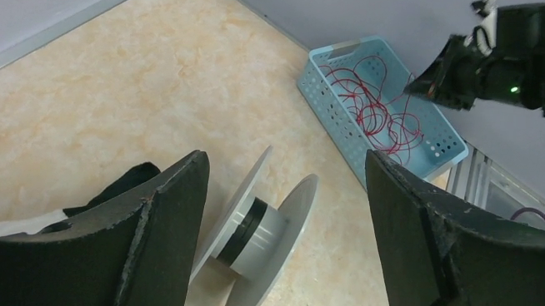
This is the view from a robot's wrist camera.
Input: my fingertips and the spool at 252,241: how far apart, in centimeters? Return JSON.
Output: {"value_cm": 25.8}
